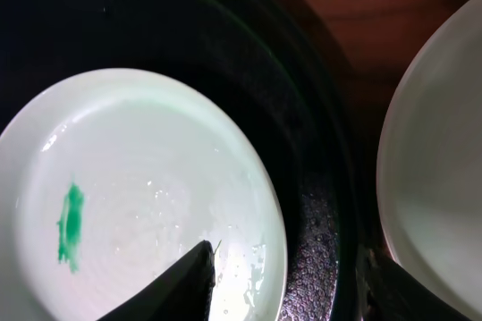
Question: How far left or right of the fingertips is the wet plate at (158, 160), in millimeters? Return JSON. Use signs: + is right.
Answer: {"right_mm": -70}

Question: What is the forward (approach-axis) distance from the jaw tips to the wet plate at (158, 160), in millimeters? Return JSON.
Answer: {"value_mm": 78}

